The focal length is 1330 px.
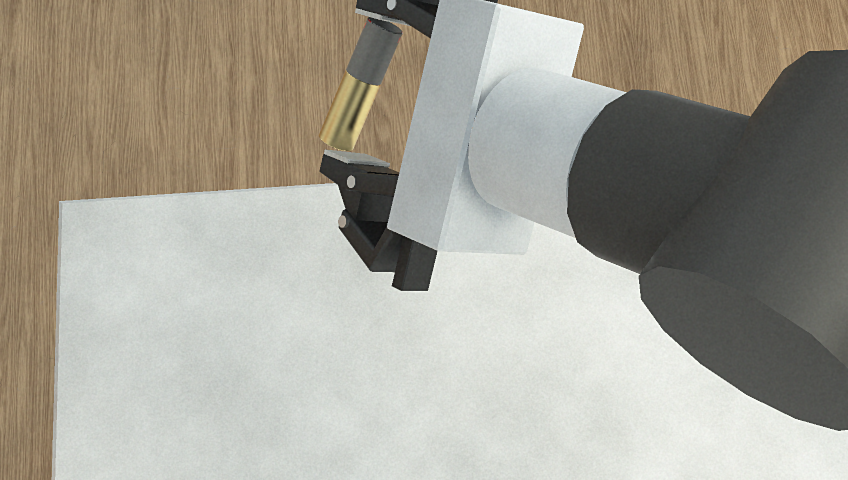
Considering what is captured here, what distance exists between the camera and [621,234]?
384mm

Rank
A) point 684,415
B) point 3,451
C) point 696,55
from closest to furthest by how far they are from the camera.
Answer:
point 684,415, point 3,451, point 696,55

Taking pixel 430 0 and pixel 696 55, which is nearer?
pixel 430 0

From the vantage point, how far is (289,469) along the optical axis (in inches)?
21.12

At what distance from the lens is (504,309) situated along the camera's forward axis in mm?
557

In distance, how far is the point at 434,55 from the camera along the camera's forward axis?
442 millimetres

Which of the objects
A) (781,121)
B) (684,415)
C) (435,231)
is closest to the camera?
(781,121)

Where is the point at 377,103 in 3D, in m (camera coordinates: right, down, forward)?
(-0.052, -0.153, 1.489)

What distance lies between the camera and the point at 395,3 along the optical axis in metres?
0.469

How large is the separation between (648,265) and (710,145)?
0.039m

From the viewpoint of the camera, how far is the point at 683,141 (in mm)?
372

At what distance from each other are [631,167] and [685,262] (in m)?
0.048

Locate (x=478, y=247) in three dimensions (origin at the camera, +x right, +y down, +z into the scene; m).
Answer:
(0.018, 0.003, 0.450)

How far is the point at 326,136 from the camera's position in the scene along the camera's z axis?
50.4 centimetres

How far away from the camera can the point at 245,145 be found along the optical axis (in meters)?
1.475

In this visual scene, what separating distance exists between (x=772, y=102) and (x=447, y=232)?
121 millimetres

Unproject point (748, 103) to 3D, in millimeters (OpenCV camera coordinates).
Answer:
(361, -152, 1483)

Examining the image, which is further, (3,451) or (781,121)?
(3,451)

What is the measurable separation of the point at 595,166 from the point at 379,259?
0.113 meters

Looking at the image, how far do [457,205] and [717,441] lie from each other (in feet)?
0.572

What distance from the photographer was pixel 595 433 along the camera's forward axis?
540mm

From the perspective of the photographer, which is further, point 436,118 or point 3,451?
point 3,451

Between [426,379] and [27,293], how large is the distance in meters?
0.971
